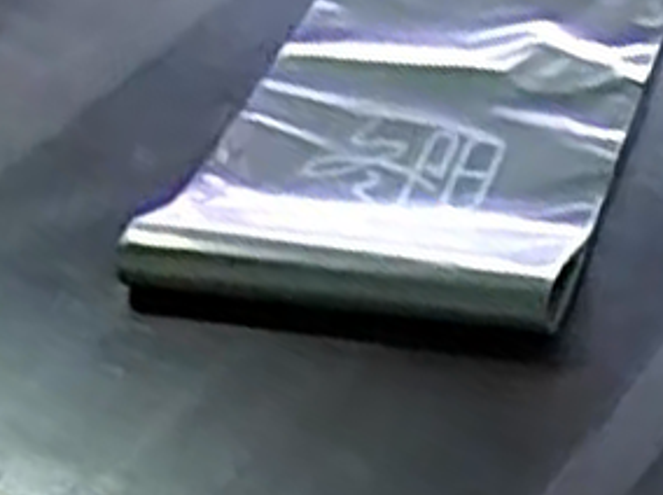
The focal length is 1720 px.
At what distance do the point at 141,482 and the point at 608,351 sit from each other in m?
0.204

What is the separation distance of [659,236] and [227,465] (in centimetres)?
22.3

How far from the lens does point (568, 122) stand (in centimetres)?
86.4

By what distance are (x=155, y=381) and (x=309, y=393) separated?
0.074 meters

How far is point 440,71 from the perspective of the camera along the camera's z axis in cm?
91.4

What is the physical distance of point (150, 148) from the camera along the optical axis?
2.959 ft

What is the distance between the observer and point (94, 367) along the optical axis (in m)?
0.785

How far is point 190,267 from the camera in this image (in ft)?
2.646

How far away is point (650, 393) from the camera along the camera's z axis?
70.7cm

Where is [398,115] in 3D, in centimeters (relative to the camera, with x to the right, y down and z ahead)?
(3.4, -6.7, 88.4)

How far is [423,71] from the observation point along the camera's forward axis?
0.916 m

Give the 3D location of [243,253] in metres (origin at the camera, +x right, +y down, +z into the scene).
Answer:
(-0.041, 0.003, 0.810)

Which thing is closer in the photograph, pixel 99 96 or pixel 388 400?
pixel 388 400

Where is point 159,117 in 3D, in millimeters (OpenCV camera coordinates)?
(-89, -68, 918)

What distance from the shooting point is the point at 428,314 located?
770 mm

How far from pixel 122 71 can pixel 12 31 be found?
0.251ft

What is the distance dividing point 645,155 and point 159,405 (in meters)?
0.264

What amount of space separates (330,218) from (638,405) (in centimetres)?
19.2

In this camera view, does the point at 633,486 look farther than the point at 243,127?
No

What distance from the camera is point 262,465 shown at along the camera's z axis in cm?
71.2
